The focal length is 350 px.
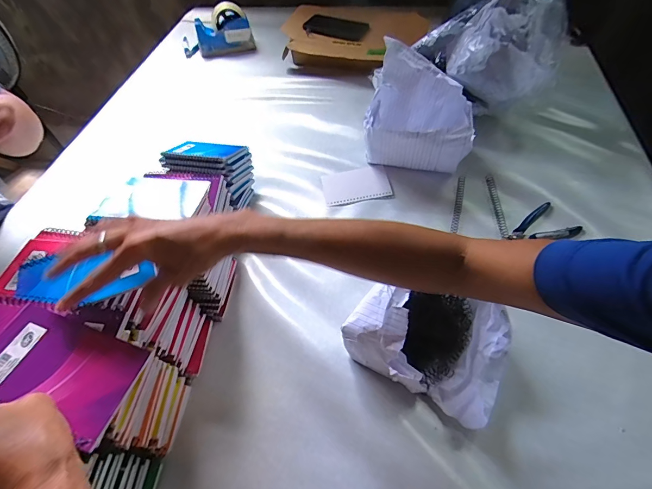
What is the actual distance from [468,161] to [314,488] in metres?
0.611

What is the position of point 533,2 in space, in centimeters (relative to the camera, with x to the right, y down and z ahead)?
(36.1, -42.0, 60.7)

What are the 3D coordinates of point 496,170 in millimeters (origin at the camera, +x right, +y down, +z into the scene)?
(340, -147, 695)

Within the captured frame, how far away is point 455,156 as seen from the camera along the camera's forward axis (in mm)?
634

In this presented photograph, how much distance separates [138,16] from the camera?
152.2cm

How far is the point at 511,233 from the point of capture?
60.6 centimetres

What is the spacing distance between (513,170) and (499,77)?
0.590ft

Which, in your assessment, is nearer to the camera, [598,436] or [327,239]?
[327,239]

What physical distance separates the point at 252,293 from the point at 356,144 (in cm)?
38.8

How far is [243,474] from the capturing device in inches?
16.68

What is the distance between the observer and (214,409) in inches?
18.54

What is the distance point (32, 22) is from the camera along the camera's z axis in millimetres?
1696

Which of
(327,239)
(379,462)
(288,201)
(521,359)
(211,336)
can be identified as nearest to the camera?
(327,239)

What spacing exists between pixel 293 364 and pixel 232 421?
105mm

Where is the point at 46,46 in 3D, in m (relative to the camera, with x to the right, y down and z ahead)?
(-1.436, -1.014, 1.793)

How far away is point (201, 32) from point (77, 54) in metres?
1.234

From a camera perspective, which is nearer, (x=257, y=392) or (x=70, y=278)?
(x=70, y=278)

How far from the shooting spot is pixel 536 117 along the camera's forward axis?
0.777 m

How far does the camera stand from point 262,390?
1.581ft

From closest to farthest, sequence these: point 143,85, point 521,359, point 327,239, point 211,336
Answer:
point 327,239, point 521,359, point 211,336, point 143,85

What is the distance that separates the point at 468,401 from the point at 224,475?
0.316m

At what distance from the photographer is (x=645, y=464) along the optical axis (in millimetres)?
406

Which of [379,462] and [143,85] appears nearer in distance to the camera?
[379,462]
